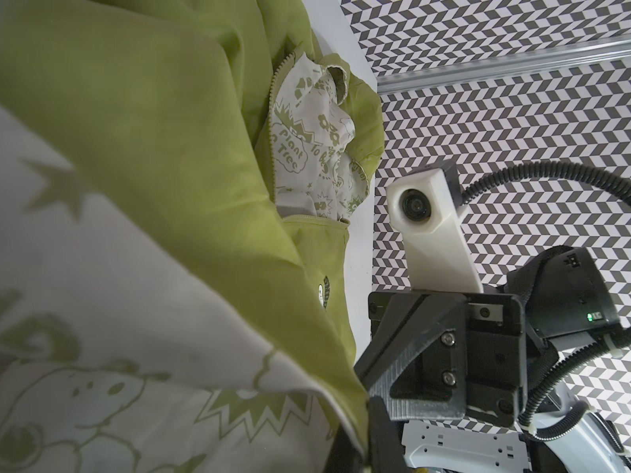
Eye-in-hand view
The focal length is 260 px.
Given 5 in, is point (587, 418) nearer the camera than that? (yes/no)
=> no
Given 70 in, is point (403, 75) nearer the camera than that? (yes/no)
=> yes
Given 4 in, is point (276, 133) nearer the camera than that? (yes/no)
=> no
